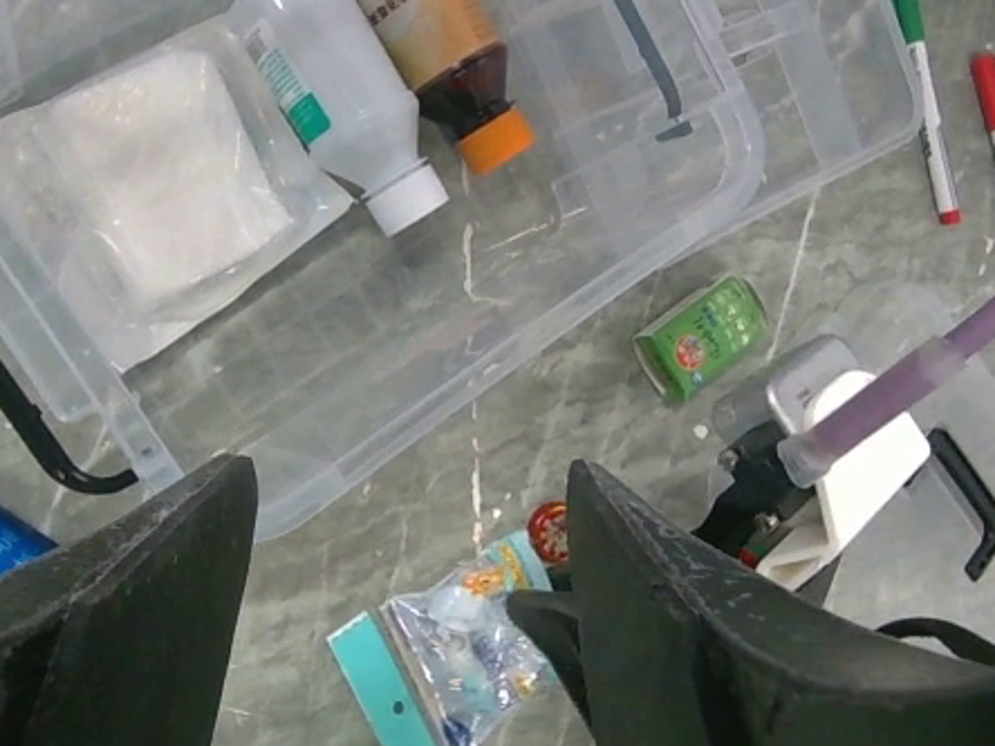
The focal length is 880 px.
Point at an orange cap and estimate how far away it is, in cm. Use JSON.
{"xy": [503, 137], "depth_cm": 34.0}
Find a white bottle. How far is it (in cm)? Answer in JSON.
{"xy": [319, 54], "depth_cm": 30.7}
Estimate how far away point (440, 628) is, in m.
0.364
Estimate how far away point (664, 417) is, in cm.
40.8
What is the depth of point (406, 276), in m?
0.363
